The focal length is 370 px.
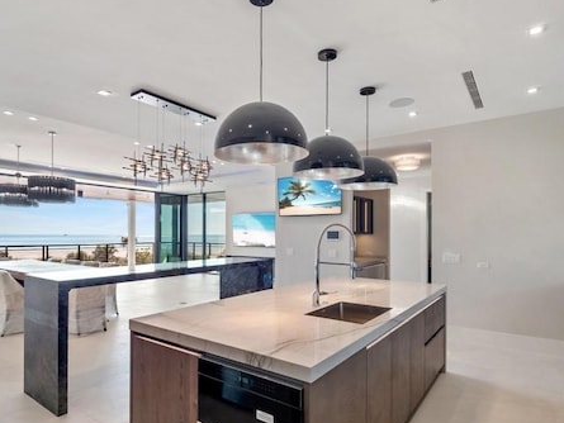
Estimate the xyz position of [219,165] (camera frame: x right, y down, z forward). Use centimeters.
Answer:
(-146, -104, 854)

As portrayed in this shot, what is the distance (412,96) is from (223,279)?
3288 mm

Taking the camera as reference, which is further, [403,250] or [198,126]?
[403,250]

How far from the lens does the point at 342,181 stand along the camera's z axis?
11.8ft

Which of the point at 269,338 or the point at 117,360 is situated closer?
the point at 269,338

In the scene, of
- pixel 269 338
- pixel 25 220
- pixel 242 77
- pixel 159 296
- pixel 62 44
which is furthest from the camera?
pixel 25 220

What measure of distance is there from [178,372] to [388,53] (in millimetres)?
2951

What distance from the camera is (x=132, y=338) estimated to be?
2034 millimetres

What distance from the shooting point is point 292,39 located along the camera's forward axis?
2974 mm

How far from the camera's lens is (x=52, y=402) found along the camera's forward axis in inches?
104

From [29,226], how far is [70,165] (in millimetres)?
11613

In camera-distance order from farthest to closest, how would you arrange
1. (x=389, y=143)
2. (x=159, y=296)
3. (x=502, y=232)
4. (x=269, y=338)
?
(x=159, y=296) > (x=389, y=143) > (x=502, y=232) > (x=269, y=338)

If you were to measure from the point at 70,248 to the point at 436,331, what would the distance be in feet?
36.6

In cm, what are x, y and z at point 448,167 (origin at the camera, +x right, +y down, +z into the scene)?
(229, -58, 532)

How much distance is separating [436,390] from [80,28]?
4.07m

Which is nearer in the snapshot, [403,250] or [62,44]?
[62,44]

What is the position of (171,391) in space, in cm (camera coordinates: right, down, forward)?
(-57, 93, 181)

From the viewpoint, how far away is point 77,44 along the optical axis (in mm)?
2982

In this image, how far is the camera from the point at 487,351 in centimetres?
422

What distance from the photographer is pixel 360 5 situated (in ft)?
8.52

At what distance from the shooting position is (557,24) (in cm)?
290

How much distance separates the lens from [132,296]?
7.69 m

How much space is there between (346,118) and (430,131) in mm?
1382
